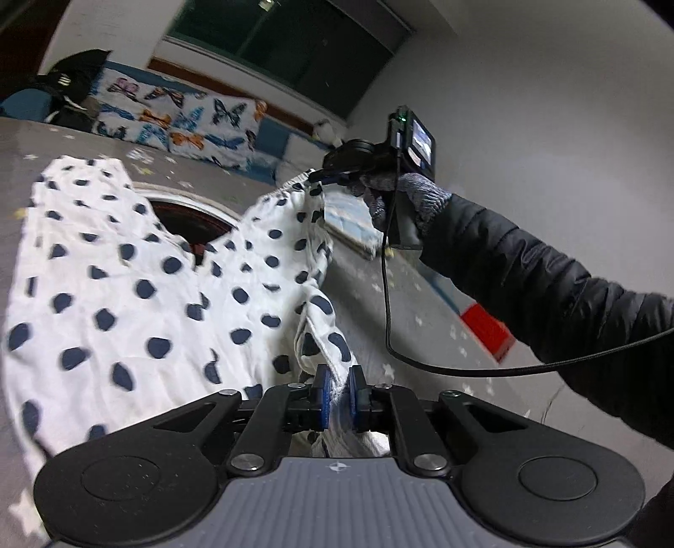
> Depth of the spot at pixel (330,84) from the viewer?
260.5 cm from the camera.
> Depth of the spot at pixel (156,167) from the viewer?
42.3 cm from the camera.
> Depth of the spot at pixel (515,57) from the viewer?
164.8 cm from the camera.
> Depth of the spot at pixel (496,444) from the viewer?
6.1 cm from the camera.
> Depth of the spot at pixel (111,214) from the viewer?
26.6 cm from the camera.
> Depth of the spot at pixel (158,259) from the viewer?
25.7 cm from the camera.
